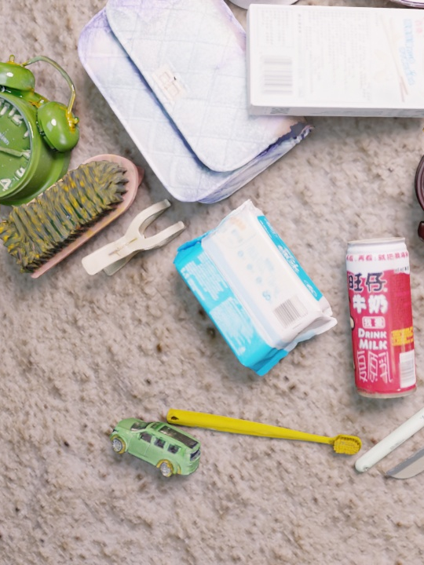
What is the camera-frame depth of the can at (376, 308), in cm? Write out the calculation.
Edges: (375, 238), (386, 398)
Physical size across the line of sight ≈ 13.8 cm
Apparent size = √((386 - 375)² + (398 - 238)²) = 160 px
Focal length ≈ 720 px
Depth = focal length · physical size / apparent size = 720 · 13.8 / 160 = 62.1 cm
